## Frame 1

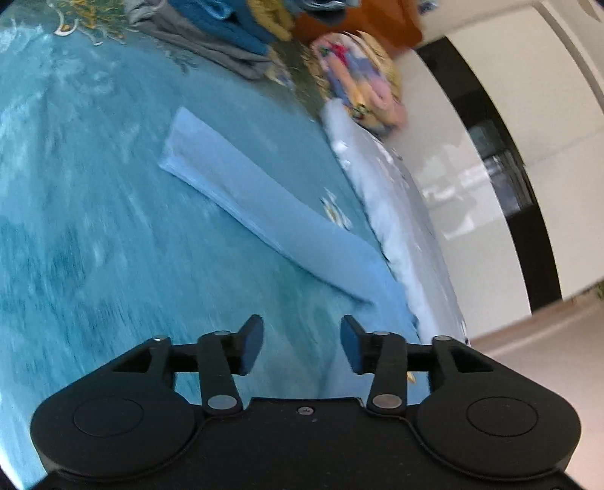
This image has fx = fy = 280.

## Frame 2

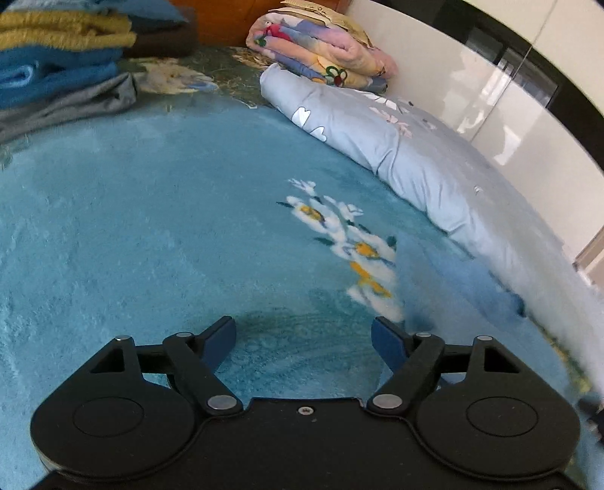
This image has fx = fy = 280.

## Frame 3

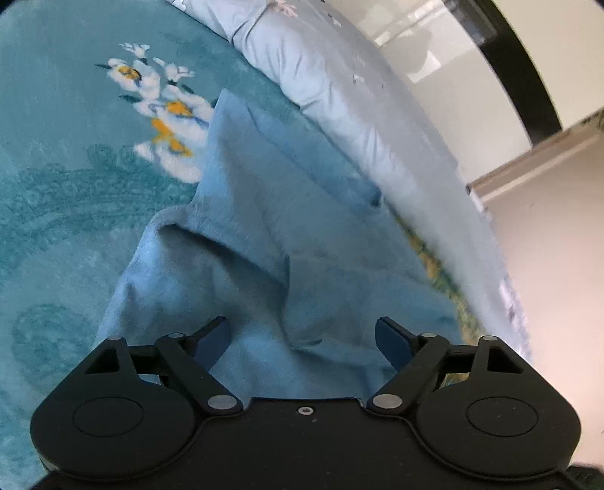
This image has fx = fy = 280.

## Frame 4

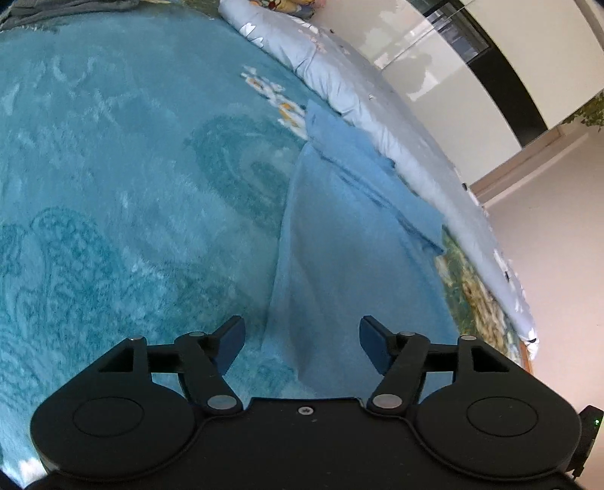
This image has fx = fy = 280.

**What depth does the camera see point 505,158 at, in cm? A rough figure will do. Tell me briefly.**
About 157 cm.

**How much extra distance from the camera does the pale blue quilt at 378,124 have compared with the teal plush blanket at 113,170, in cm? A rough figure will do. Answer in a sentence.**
The gap is 38 cm.

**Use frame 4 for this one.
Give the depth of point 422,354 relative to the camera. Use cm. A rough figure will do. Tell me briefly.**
Approximately 8 cm.

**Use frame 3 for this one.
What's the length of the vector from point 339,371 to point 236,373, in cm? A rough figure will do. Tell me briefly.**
Roughly 8 cm.

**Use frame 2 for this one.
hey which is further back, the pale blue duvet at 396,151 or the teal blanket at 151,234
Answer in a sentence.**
The pale blue duvet is deeper.

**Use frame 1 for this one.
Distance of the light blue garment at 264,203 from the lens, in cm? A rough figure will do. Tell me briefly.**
30 cm.

